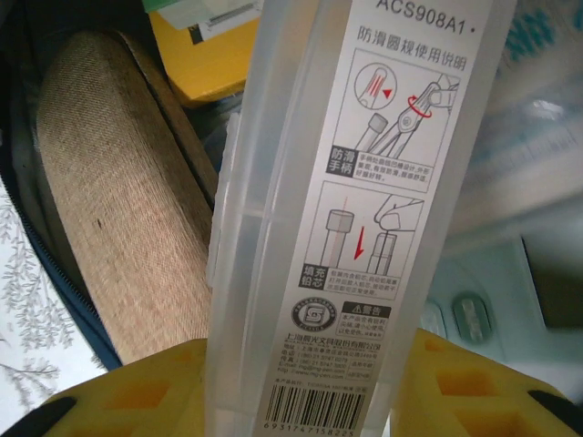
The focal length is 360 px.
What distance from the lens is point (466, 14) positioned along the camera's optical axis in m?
0.06

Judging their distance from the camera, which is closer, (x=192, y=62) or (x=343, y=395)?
(x=343, y=395)

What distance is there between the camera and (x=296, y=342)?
0.07 metres

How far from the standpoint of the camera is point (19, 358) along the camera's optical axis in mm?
223

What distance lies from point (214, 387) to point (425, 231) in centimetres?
5.1

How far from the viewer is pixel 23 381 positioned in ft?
0.72

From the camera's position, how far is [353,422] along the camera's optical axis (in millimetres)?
70

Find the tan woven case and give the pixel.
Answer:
(110,209)

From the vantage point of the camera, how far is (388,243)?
64mm

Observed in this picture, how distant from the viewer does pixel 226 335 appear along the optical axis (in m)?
0.07

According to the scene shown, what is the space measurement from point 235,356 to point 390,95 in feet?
0.18

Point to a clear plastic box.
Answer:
[364, 182]

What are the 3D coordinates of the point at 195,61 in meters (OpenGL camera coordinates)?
(-0.040, 0.063, -0.142)

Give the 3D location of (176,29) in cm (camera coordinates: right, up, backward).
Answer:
(-4.8, 7.6, -14.2)

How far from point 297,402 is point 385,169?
4.8 centimetres

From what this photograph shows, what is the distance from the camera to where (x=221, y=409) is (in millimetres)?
71

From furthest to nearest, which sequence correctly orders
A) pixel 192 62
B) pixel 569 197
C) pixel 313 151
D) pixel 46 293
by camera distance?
pixel 46 293, pixel 192 62, pixel 569 197, pixel 313 151

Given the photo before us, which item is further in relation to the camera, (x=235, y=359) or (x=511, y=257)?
(x=511, y=257)

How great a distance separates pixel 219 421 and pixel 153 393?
1.4 cm
